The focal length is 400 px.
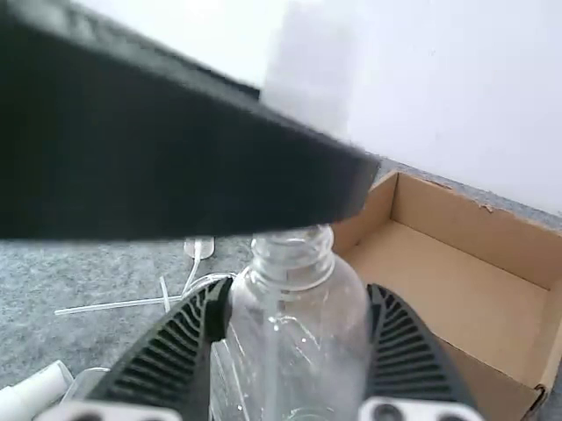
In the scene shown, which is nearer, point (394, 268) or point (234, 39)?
point (394, 268)

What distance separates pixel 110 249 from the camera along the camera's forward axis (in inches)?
12.77

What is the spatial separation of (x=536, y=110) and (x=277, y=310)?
0.404 m

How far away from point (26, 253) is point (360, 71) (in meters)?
0.404

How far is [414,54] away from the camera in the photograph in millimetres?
439

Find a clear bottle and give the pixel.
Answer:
(294,307)

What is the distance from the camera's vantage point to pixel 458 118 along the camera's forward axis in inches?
17.55

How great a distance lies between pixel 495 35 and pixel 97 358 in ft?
1.417

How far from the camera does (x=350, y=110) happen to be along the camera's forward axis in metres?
0.526

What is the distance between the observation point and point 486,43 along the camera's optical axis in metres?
0.389

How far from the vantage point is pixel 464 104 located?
433 millimetres

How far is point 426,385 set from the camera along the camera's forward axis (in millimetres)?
78

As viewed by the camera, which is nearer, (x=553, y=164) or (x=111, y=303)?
(x=111, y=303)

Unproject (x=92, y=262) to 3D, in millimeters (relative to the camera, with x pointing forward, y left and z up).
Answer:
(318, 147, -43)

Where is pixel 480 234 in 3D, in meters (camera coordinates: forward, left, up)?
(0.337, -0.172, -0.022)

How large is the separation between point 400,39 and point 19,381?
1.494 feet

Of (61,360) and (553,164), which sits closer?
(61,360)

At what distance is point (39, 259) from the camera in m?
0.321
